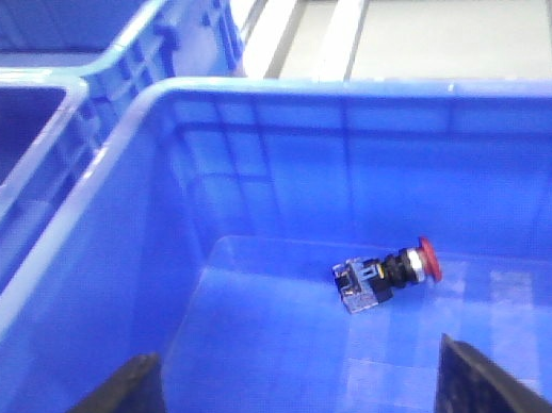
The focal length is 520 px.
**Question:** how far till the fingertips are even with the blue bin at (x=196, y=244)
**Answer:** 33.0 centimetres

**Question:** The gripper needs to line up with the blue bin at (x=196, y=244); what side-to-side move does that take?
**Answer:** left: 8.6 centimetres

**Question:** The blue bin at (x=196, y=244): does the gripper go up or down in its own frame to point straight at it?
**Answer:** down

